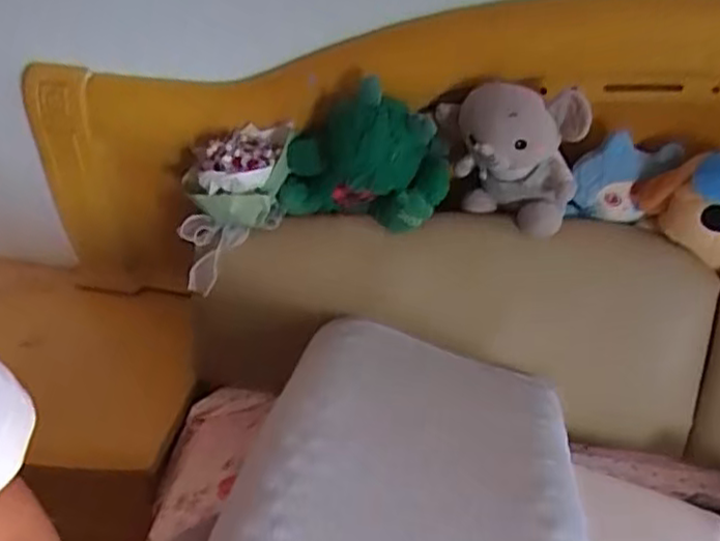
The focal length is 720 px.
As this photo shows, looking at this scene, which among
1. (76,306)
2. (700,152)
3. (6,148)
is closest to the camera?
(700,152)

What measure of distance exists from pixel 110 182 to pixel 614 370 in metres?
0.845

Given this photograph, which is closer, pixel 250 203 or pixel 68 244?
pixel 250 203

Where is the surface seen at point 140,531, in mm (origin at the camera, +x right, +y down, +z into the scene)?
(-348, 413, 1137)

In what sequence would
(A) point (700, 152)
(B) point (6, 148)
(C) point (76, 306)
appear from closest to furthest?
(A) point (700, 152)
(B) point (6, 148)
(C) point (76, 306)

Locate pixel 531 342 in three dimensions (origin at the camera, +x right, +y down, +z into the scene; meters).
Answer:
(0.258, 0.108, 1.072)

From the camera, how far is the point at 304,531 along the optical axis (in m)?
0.653

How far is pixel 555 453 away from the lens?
80.8cm

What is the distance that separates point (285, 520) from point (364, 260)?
1.551 ft

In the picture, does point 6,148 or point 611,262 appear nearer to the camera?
point 611,262

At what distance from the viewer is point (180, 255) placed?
120.9 centimetres

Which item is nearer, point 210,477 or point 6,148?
point 210,477

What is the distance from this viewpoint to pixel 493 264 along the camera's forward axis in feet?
3.281

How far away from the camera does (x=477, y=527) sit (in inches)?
26.64

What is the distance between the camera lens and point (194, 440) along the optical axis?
3.606 ft

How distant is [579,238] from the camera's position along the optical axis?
0.979 metres

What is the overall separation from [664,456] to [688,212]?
38.1 centimetres

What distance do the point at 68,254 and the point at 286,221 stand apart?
464 millimetres

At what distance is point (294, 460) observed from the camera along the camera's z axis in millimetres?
717

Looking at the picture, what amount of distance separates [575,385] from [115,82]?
0.826 metres

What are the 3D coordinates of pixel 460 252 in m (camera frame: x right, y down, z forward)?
(0.140, -0.025, 1.000)

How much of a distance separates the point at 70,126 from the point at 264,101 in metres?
0.338

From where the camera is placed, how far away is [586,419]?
111.5 cm
